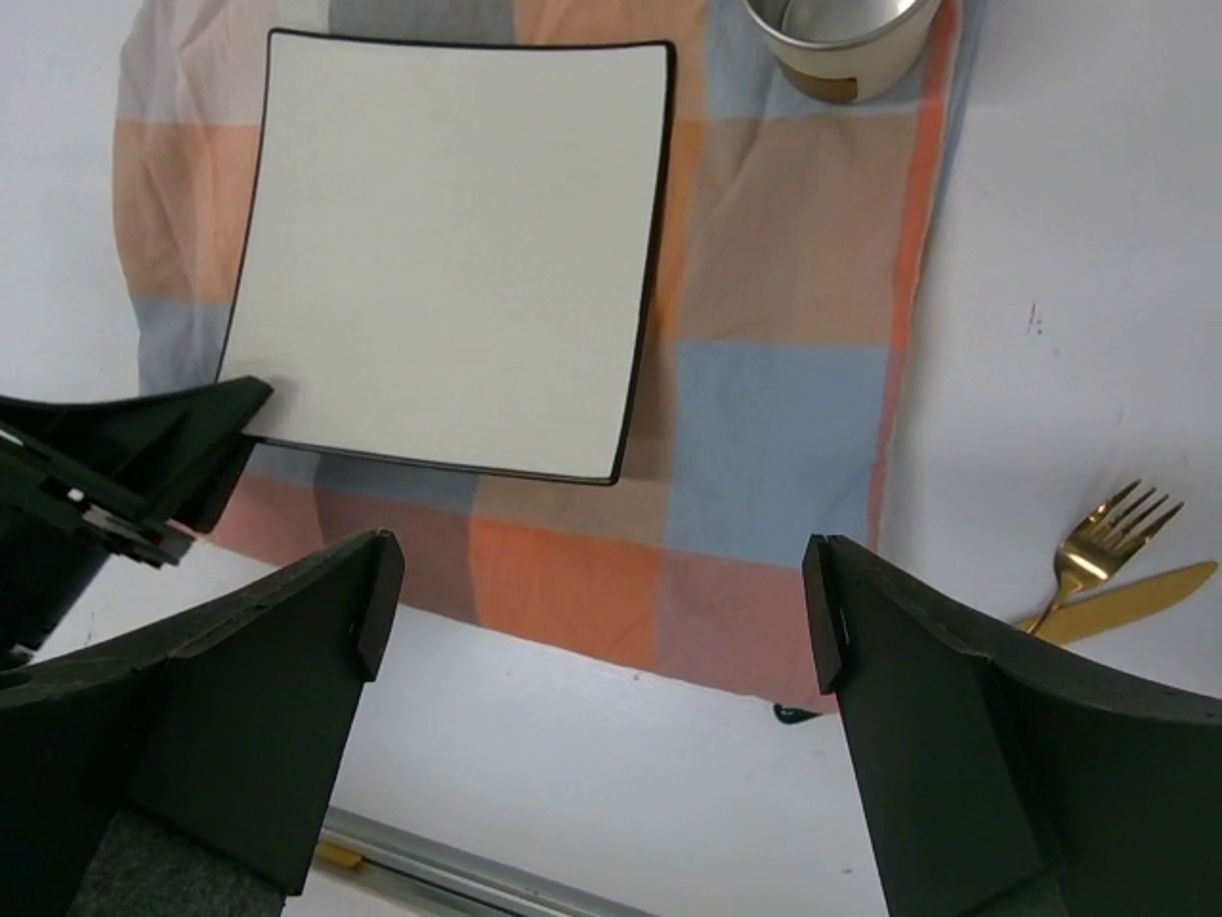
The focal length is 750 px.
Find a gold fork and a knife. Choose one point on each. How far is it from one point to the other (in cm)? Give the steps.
Gold fork: pixel (1104, 539), depth ≈ 31.8 cm
Knife: pixel (1138, 600), depth ≈ 31.7 cm
Offset across the image ≈ 3.0 cm
Depth offset = 31.8 - 31.7 = 0.1 cm
Total distance = √(offset across the image² + depth offset²) = √(3.0² + 0.1²) = 3.0 cm
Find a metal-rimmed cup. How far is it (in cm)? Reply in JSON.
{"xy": [842, 48], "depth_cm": 26.4}
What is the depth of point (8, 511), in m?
0.309
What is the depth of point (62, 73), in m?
0.503
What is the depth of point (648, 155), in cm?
35.5
